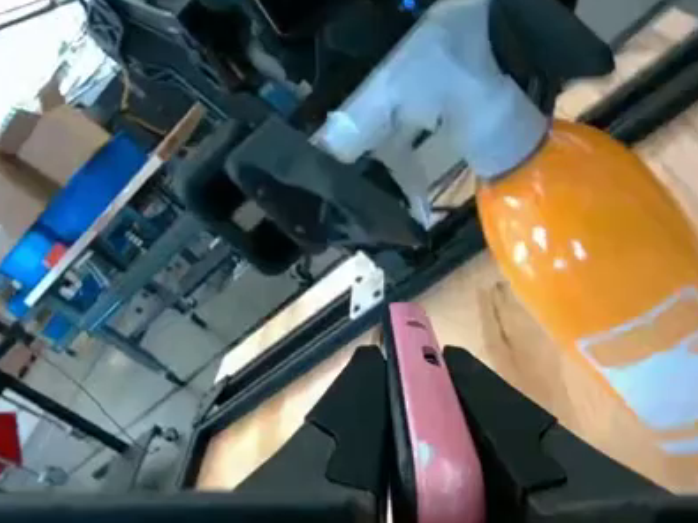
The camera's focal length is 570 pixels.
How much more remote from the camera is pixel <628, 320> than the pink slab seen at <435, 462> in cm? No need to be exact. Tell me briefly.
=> by 16 cm
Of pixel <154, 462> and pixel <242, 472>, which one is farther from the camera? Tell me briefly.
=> Farther: pixel <154, 462>
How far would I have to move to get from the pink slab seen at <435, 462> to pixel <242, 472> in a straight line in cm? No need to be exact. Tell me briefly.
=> Around 62 cm.
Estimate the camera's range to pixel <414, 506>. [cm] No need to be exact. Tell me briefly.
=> Maybe 6 cm.
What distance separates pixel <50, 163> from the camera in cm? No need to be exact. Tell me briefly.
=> Approximately 287 cm.
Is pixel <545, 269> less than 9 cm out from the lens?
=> nope
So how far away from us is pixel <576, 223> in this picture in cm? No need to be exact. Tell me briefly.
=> That's 22 cm.
